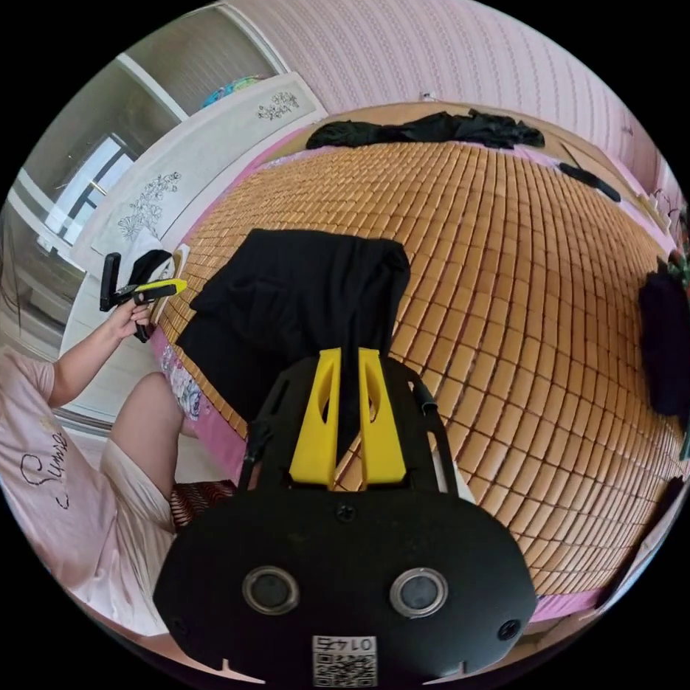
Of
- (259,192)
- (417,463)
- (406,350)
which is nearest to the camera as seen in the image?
(417,463)

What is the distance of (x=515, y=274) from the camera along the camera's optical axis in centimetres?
22.5

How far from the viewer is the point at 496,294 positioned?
8.98 inches

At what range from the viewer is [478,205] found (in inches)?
11.32

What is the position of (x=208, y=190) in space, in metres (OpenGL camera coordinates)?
(-0.794, 0.904, -0.846)

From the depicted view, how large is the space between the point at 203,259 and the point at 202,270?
85 mm

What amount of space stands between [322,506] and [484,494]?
224 millimetres

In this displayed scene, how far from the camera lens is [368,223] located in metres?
0.360

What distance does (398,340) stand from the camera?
0.256m

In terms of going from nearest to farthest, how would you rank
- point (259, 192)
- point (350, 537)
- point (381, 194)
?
point (350, 537) < point (381, 194) < point (259, 192)

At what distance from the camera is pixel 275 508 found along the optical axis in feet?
0.141

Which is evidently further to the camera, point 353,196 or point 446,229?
point 353,196

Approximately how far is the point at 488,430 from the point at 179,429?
718 millimetres

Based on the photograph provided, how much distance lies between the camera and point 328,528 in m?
0.039

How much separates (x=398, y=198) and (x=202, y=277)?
57.9 cm

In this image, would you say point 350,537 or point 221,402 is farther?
point 221,402

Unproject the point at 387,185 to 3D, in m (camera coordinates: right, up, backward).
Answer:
(0.096, 0.368, -0.389)

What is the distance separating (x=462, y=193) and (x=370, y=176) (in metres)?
0.244

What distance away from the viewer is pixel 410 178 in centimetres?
37.2

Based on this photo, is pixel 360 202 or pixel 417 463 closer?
pixel 417 463

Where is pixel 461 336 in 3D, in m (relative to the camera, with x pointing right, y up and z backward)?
(0.142, 0.012, -0.228)

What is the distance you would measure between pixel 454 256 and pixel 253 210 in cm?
66.3

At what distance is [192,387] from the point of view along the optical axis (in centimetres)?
37.0
